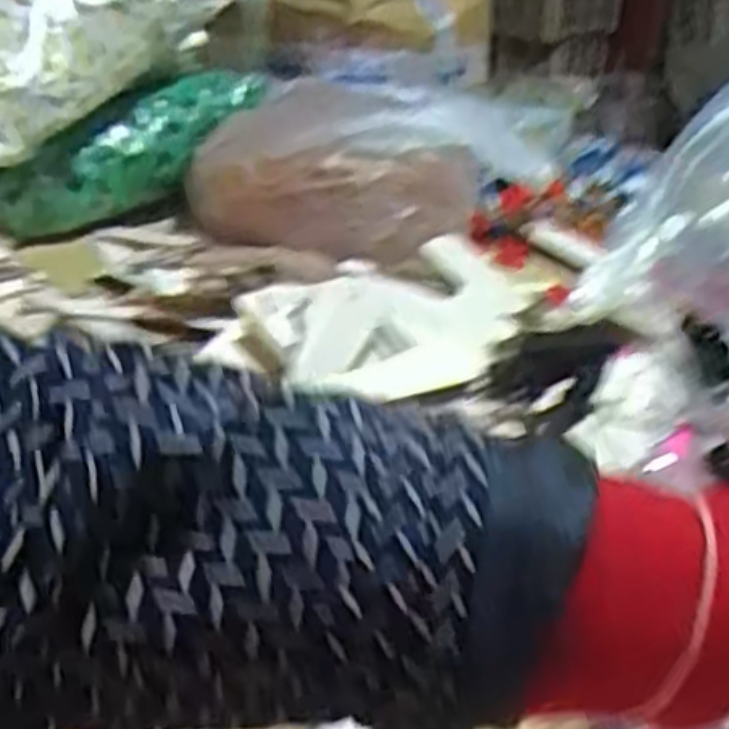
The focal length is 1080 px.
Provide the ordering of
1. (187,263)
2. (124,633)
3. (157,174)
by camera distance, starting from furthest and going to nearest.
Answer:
(157,174)
(187,263)
(124,633)

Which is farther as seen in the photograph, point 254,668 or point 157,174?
point 157,174

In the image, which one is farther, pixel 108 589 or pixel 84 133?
pixel 84 133

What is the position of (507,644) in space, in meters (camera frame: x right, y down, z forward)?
(0.037, 0.073, 0.272)

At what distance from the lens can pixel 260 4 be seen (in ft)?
3.64

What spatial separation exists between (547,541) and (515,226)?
0.75 m

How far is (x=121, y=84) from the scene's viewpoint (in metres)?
0.96

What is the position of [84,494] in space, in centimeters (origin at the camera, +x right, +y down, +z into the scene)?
(-6.6, 3.1, 25.5)

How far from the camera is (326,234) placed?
2.876ft

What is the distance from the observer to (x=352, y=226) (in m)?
0.87

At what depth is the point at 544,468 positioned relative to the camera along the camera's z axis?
11.19 inches

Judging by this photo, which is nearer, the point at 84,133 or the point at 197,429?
the point at 197,429

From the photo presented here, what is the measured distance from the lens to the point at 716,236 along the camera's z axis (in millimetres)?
744

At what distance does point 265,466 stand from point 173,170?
735mm

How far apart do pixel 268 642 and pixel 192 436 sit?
0.06 metres

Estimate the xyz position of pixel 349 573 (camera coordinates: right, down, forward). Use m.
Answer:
(-0.004, 0.053, 0.270)

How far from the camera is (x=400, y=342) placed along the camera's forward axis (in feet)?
1.97

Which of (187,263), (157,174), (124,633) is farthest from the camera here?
(157,174)

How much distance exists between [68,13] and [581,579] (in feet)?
2.66

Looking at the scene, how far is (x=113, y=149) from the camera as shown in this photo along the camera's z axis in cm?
95.4

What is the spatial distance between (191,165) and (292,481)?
731 mm

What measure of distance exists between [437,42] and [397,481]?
93.7 centimetres

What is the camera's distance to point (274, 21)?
1.10 meters
